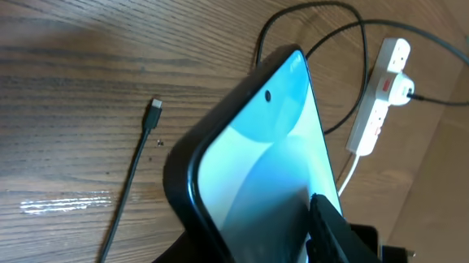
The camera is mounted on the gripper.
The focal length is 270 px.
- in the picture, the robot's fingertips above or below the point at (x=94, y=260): above
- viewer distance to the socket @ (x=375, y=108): 44.6 centimetres
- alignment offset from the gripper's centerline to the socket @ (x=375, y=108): 19.5 centimetres right, 11.0 centimetres down
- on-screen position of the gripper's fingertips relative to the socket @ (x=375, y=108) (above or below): below
